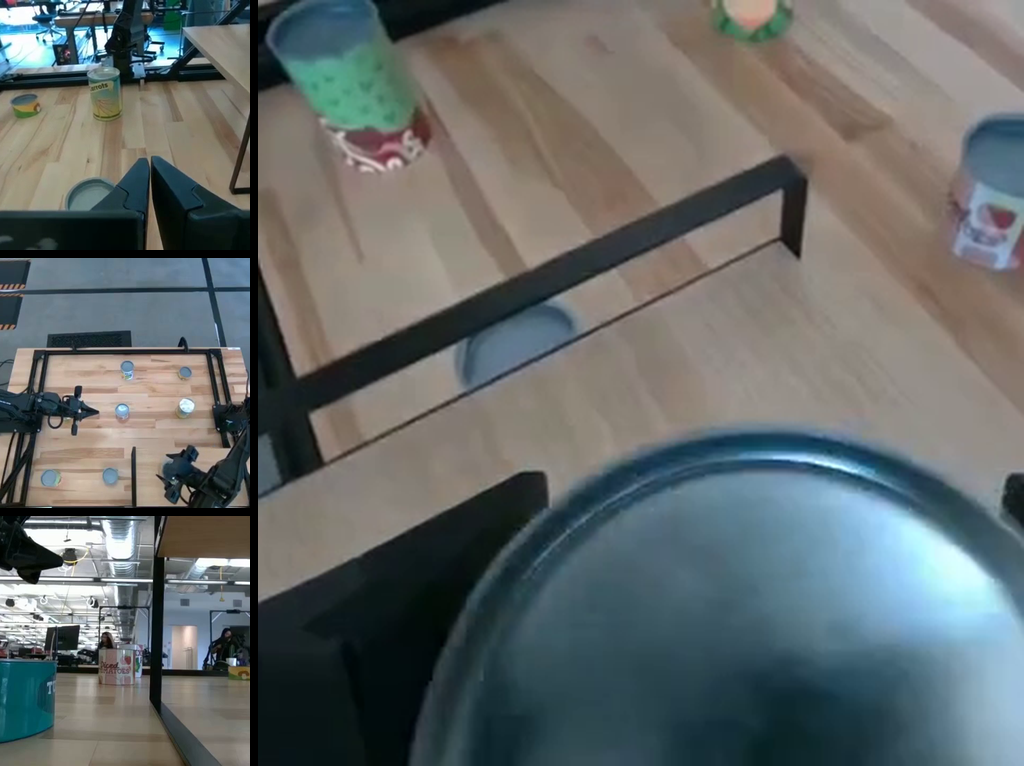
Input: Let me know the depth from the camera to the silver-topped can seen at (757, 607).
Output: 7.0 centimeters
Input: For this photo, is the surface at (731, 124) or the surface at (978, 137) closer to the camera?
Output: the surface at (978, 137)
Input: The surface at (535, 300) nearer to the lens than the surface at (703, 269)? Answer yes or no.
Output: yes
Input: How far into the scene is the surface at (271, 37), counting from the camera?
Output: 43.3 centimeters
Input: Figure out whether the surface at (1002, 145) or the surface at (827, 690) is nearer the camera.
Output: the surface at (827, 690)
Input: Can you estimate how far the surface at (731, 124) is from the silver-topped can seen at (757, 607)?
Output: 45.6 centimeters
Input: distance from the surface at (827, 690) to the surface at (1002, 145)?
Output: 38.2 centimeters
